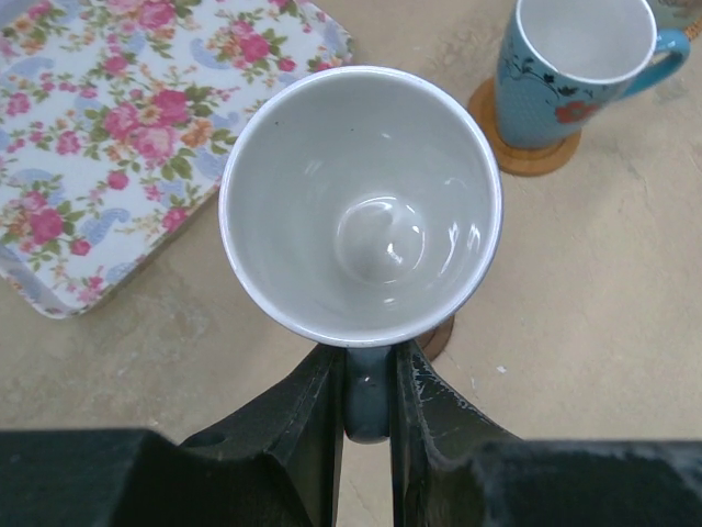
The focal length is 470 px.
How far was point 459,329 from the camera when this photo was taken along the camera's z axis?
1.056ft

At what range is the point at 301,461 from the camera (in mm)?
70

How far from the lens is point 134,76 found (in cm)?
38.1

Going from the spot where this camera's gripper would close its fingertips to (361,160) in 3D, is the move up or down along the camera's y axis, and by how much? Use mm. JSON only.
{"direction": "up", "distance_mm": 57}

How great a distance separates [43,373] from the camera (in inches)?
12.91

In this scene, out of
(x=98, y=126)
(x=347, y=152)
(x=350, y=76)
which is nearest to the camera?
(x=350, y=76)

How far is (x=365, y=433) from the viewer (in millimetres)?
124

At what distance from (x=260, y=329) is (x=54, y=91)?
0.807ft

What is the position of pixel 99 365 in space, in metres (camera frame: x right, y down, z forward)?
(-0.166, 0.067, 0.328)

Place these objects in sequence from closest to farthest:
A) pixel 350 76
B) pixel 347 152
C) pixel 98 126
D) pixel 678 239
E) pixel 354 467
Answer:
pixel 350 76 → pixel 347 152 → pixel 354 467 → pixel 678 239 → pixel 98 126

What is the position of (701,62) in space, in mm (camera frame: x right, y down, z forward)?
(295, -170, 369)

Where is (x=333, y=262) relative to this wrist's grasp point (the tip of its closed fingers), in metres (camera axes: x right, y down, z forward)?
(-0.012, -0.027, 0.005)

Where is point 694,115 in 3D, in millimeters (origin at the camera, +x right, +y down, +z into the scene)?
(279, -120, 357)

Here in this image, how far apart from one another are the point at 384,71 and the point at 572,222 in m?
0.275

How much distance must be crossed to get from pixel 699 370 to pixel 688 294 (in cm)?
5.4

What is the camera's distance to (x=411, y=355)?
12.0cm

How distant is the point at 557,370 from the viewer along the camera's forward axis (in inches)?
12.25

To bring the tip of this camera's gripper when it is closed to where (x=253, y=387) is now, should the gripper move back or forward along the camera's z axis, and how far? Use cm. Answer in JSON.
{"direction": "forward", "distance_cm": 17.1}

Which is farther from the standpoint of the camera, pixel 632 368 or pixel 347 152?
pixel 632 368

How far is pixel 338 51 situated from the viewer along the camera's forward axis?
1.241 ft

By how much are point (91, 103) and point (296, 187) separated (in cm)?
31.6

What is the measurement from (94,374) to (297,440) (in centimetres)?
30.4

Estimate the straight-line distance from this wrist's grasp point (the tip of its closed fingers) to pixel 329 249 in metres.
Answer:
0.034

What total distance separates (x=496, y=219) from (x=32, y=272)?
34.6 centimetres

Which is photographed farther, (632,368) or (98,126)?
(98,126)

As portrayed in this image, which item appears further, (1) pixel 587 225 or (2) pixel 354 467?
(1) pixel 587 225

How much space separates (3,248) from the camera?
0.347m
